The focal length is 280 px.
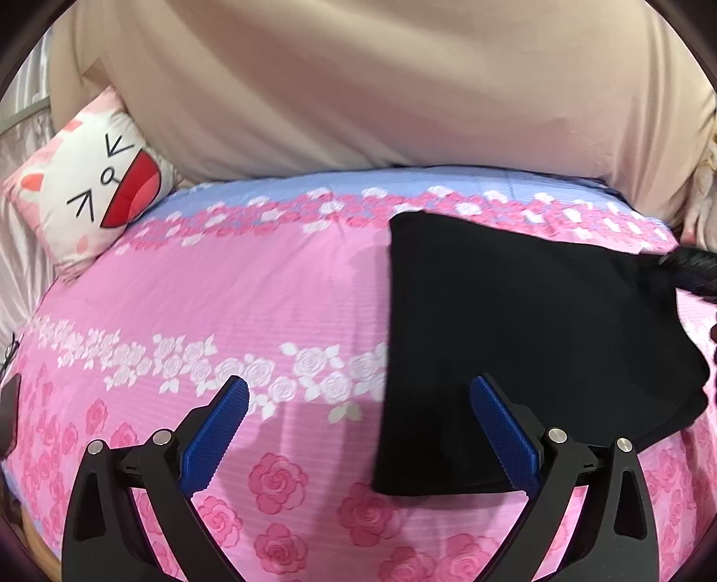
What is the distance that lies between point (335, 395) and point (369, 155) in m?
0.404

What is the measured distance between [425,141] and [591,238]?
0.297 meters

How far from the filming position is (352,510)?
0.392ft

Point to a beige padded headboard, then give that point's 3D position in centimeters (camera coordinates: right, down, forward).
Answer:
(359, 90), at (-0.1, -29.1, 30.4)

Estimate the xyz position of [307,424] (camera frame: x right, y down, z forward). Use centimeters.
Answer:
(-3.3, 7.8, 16.0)

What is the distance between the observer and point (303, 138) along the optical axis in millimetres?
407

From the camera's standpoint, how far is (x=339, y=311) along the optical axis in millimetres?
229

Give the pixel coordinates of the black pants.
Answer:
(529, 331)

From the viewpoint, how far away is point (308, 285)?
25.5 cm

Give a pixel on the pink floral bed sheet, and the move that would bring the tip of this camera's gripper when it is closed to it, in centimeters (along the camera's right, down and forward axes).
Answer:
(251, 305), offset (-9.9, -3.0, 11.1)

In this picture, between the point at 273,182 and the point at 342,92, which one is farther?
the point at 273,182

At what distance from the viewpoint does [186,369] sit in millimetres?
191

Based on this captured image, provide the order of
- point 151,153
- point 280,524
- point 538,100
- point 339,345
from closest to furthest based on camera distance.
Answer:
point 280,524, point 339,345, point 538,100, point 151,153

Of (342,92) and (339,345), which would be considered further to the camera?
(342,92)

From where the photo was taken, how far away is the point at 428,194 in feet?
1.277

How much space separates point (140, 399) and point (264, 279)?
170 millimetres

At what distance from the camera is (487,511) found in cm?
10.8

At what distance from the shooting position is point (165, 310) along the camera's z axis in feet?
0.801

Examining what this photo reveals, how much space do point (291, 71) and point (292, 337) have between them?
0.367 metres

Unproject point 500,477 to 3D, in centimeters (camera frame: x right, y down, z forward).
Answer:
(6.5, 8.2, 9.7)

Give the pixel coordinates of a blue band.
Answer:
(314, 188)
